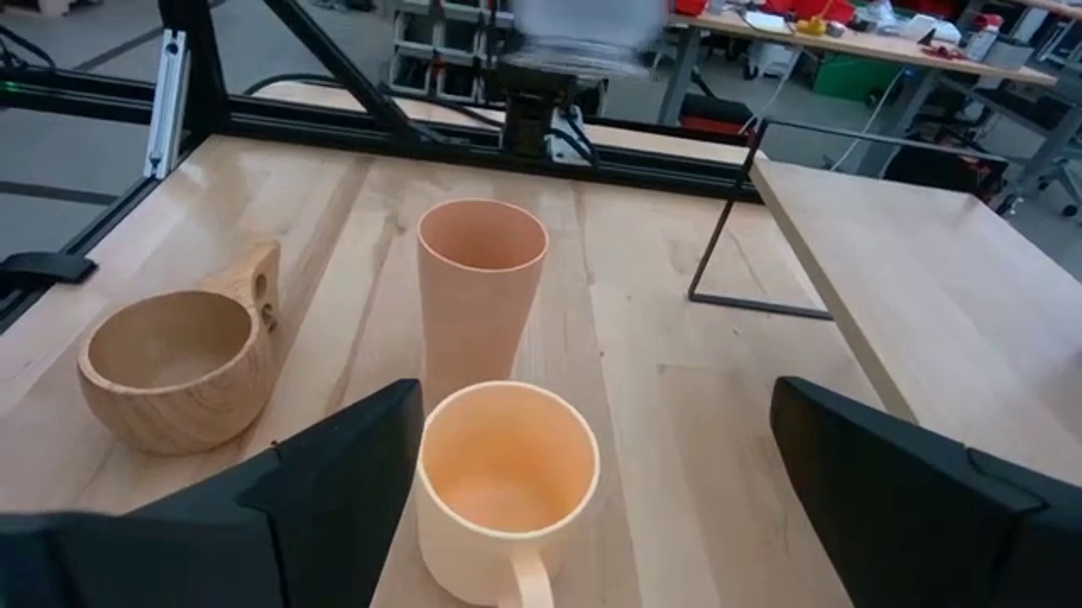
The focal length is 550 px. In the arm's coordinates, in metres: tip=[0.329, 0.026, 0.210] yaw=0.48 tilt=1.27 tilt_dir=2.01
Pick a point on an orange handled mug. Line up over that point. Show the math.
Orange handled mug: at (509, 466)
Where the gripper would land: below the picture
Gap right in the picture ~ -0.005 m
Gap up in the picture ~ 0.116 m
Picture right, in the arm's axes = (cos(yaw), sin(yaw)) = (cos(0.48), sin(0.48)) = (0.887, 0.462)
Picture up, in the arm's axes = (-sin(yaw), cos(yaw)) = (-0.462, 0.887)
Move = gap right * picture right + gap up * picture up = -0.005 * (0.887, 0.462) + 0.116 * (-0.462, 0.887) = (-0.058, 0.101) m
New position = tip + move = (0.329, 0.026) + (-0.058, 0.101) = (0.271, 0.127) m
Distance to move = sqrt((-0.058)**2 + 0.101**2) = 0.116 m
Lined up already (within 0.02 m)? 0.116 >= 0.02, so no
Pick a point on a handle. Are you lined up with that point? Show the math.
Handle: at (245, 281)
Where the gripper would land: below the picture
Gap right in the picture ~ -0.186 m
Gap up in the picture ~ 0.213 m
Picture right, in the arm's axes = (cos(yaw), sin(yaw)) = (cos(0.48), sin(0.48)) = (0.887, 0.462)
Picture up, in the arm's axes = (-sin(yaw), cos(yaw)) = (-0.462, 0.887)
Move = gap right * picture right + gap up * picture up = -0.186 * (0.887, 0.462) + 0.213 * (-0.462, 0.887) = (-0.263, 0.103) m
New position = tip + move = (0.329, 0.026) + (-0.263, 0.103) = (0.066, 0.129) m
Distance to move = sqrt((-0.263)**2 + 0.103**2) = 0.282 m
Lined up (within 0.02 m)? 0.282 >= 0.02, so no
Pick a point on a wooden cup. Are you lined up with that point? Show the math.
Wooden cup: at (178, 369)
Where the gripper would land: below the picture
Gap right in the picture ~ -0.224 m
Gap up in the picture ~ 0.178 m
Picture right, in the arm's axes = (cos(yaw), sin(yaw)) = (cos(0.48), sin(0.48)) = (0.887, 0.462)
Picture up, in the arm's axes = (-sin(yaw), cos(yaw)) = (-0.462, 0.887)
Move = gap right * picture right + gap up * picture up = -0.224 * (0.887, 0.462) + 0.178 * (-0.462, 0.887) = (-0.281, 0.054) m
New position = tip + move = (0.329, 0.026) + (-0.281, 0.054) = (0.048, 0.080) m
Distance to move = sqrt((-0.281)**2 + 0.054**2) = 0.286 m
Lined up (within 0.02 m)? 0.286 >= 0.02, so no
